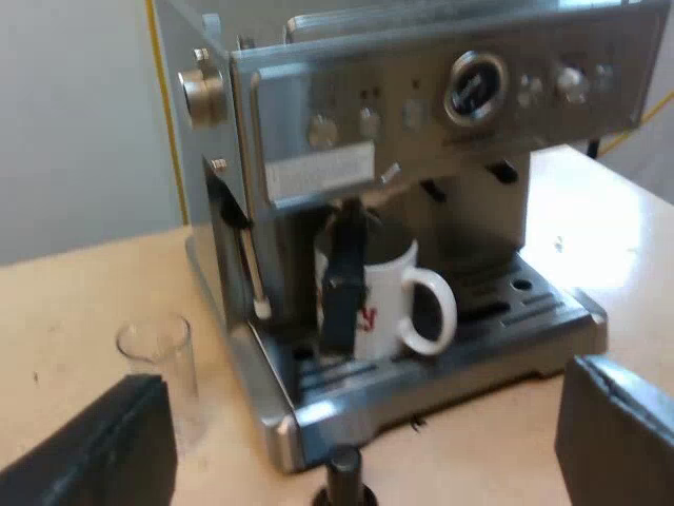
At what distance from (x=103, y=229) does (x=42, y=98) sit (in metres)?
0.230

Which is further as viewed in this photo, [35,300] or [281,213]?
[35,300]

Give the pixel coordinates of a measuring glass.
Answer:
(158, 353)

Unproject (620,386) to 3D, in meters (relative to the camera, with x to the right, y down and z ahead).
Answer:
(0.043, 0.018, 0.100)

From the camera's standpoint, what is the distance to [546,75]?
414 millimetres

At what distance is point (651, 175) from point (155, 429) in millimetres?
1707

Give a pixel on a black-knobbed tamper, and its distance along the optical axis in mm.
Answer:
(345, 474), 420 mm

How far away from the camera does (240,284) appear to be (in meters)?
0.534

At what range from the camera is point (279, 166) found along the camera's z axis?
0.366 meters

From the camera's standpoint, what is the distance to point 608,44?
0.423m

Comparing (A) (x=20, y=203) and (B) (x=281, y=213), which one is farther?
(A) (x=20, y=203)

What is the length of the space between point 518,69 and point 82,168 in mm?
775

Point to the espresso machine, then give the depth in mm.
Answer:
[420, 105], 386 mm

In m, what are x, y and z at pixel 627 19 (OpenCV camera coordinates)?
(0.183, -0.162, 0.419)

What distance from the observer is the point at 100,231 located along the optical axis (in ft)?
3.467

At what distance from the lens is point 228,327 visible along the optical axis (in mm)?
557

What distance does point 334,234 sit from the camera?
1.372ft

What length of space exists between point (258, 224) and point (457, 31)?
8.27 inches

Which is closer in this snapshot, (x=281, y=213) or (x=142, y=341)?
(x=281, y=213)

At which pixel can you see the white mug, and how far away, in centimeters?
[395, 300], 48.8 centimeters

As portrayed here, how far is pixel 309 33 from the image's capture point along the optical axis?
344 millimetres
